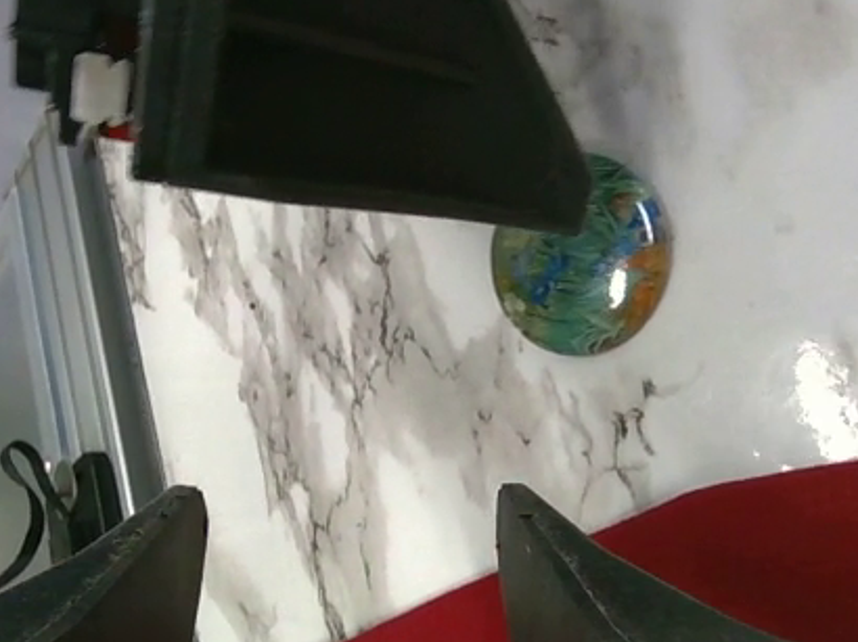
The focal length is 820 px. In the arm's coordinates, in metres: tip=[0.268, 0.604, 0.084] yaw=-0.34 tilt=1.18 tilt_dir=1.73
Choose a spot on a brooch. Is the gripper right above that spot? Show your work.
Brooch: pixel (584, 283)
Spot straight below the gripper: (551, 490)
Error right in the image: about 0.016 m
Error up in the image: about 0.044 m
Image right, in the arm's axes = (cos(yaw), sin(yaw)) = (cos(-0.34), sin(-0.34)) = (0.943, -0.333)
Image up, in the arm's axes = (-sin(yaw), cos(yaw)) = (0.333, 0.943)
Move = error right * image right + error up * image up = 0.016 * (0.943, -0.333) + 0.044 * (0.333, 0.943) = (0.030, 0.036) m
Target = tip + move = (0.268, 0.604) + (0.030, 0.036) = (0.298, 0.640) m
Length of the move = sqrt(0.030^2 + 0.036^2) = 0.047 m
Lined up (within 0.02 m)? 0.047 >= 0.02, so no
